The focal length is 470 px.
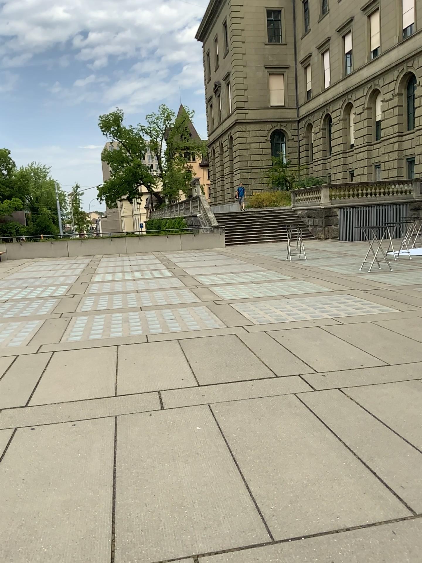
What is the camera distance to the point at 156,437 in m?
3.27

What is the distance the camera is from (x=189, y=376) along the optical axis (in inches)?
176

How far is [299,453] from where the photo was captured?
297cm

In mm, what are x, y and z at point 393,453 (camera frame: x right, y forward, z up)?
(1136, 2928, -1083)

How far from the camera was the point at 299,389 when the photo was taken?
405cm

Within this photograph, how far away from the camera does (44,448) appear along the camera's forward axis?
3184 millimetres

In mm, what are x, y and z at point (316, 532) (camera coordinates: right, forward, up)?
(500, 2234, -1204)

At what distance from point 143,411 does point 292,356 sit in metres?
1.87

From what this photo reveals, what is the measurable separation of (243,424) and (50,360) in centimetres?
250

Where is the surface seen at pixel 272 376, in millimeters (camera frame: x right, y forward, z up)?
(569, 4391, -903)

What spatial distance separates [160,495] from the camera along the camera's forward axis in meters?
2.59

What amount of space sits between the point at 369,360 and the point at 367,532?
262 centimetres

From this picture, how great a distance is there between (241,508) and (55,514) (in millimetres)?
979

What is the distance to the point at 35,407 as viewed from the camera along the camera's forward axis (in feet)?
12.7

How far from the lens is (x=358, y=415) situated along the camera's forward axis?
3.49 m

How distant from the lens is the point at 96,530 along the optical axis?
2316 millimetres
